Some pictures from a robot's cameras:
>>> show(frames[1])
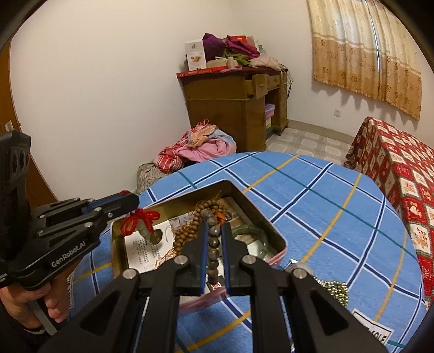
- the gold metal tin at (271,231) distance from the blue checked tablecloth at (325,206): 13 centimetres
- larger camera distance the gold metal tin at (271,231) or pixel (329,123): Pixel (329,123)
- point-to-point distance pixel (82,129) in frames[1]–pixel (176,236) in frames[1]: 98 centimetres
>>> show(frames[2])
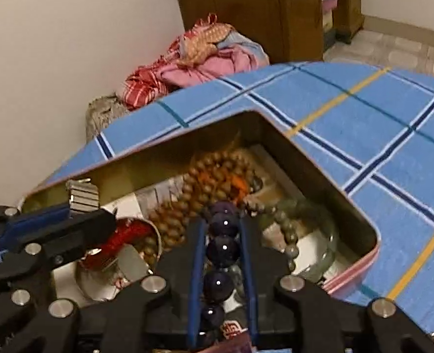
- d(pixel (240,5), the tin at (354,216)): 115 centimetres
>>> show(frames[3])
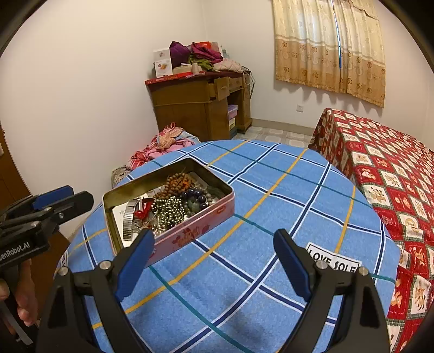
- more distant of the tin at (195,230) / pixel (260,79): Pixel (260,79)
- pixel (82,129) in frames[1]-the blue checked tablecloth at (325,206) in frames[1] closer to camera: The blue checked tablecloth at (325,206) in frames[1]
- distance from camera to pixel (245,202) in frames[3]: 29 centimetres
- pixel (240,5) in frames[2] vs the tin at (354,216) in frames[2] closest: The tin at (354,216) in frames[2]
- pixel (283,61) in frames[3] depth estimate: 141 centimetres
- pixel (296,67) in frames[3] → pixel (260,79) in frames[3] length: 52 centimetres
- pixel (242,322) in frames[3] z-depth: 14 centimetres
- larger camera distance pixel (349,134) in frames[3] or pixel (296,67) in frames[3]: Pixel (296,67) in frames[3]
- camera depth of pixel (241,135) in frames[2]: 25 centimetres
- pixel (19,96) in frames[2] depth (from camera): 89 centimetres
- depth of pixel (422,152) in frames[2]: 22 centimetres
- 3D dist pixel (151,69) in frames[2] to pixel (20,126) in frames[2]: 59 centimetres
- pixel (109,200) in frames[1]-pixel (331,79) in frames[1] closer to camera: Pixel (109,200) in frames[1]
